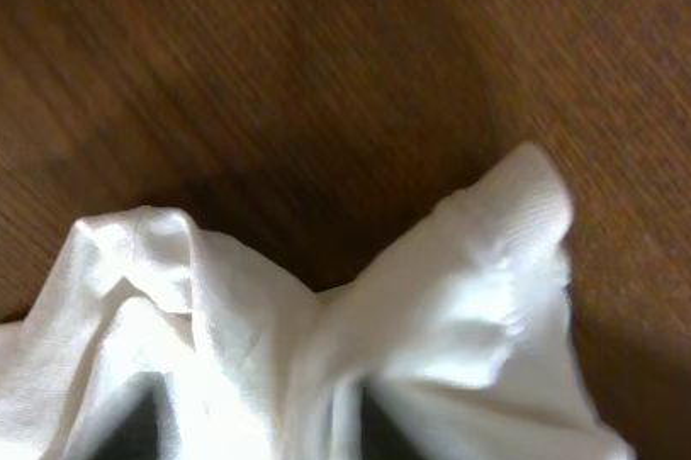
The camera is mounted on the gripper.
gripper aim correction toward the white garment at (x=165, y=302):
2 cm left, then 0 cm up.
